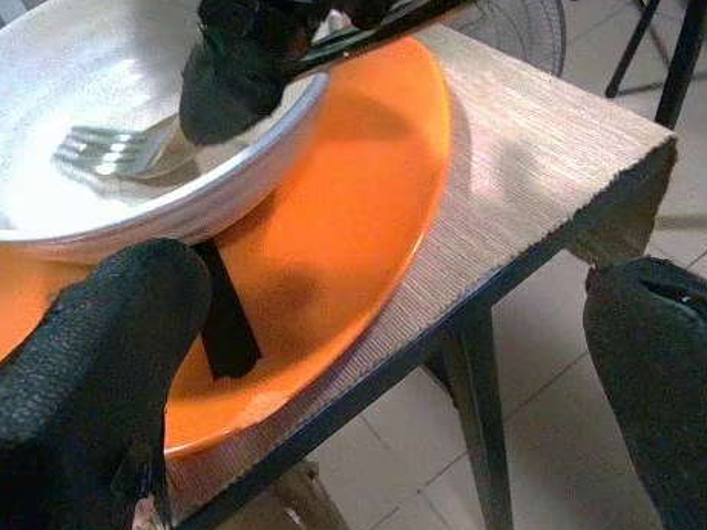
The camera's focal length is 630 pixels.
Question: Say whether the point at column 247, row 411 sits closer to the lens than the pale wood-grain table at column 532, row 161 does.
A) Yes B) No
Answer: A) Yes

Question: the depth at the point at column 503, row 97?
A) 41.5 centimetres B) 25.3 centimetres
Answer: B) 25.3 centimetres

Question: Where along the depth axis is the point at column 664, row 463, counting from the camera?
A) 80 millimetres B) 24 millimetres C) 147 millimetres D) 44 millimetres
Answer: A) 80 millimetres

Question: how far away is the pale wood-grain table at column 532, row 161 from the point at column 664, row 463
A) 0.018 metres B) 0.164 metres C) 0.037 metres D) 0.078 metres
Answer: B) 0.164 metres

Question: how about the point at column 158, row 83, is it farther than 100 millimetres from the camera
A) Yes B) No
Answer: A) Yes

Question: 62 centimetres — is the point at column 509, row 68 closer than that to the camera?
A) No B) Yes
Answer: B) Yes

